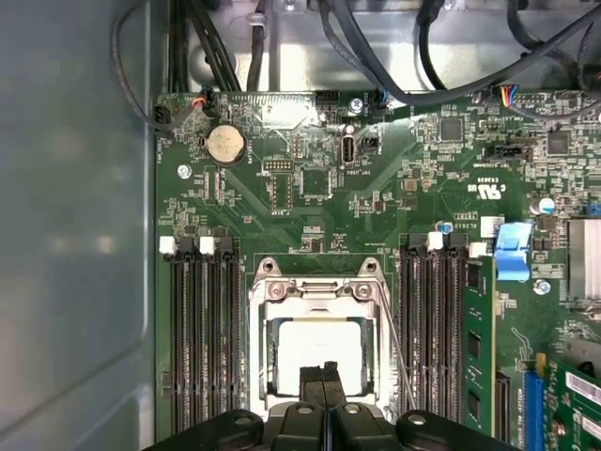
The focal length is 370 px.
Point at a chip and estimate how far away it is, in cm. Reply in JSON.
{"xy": [558, 140], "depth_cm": 20.0}
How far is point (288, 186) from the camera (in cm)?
20.4
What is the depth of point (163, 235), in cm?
20.5
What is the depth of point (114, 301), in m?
0.167
